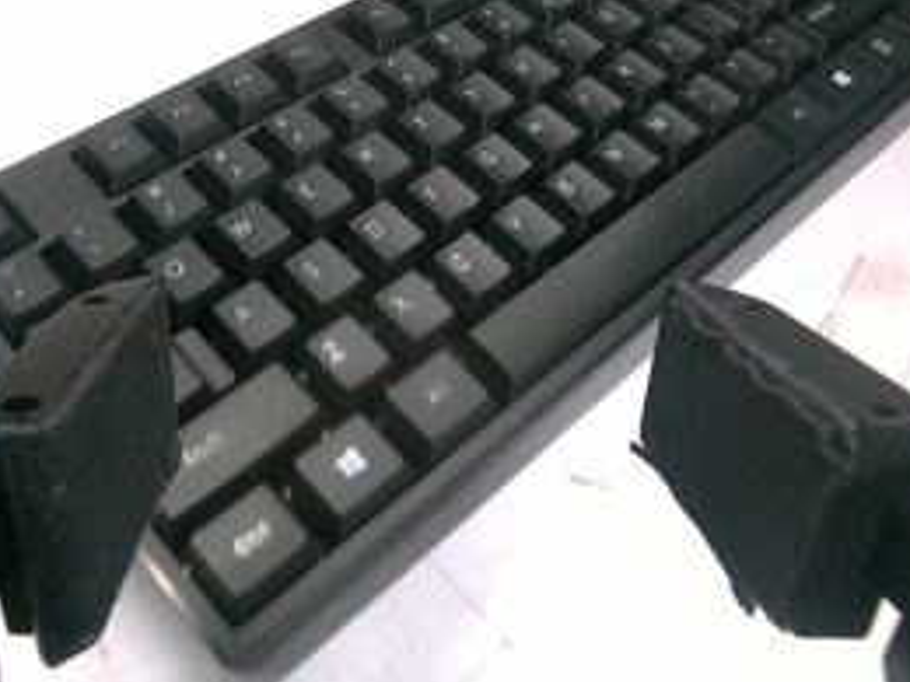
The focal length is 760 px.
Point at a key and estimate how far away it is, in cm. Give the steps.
Location: (253, 550)
Endpoints: (209, 586), (293, 518)
Size in pixels = sqrt((293 - 209)^2 + (586 - 518)^2) = 108 px
True size ≈ 1.9 cm
Distance from the camera = focal length * true size / size in pixels = 760 * 1.9 / 108 = 13.4 cm
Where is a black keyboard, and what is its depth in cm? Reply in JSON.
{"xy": [418, 197], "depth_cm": 17.9}
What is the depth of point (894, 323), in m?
0.196
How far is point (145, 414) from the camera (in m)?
0.099
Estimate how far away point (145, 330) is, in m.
0.099
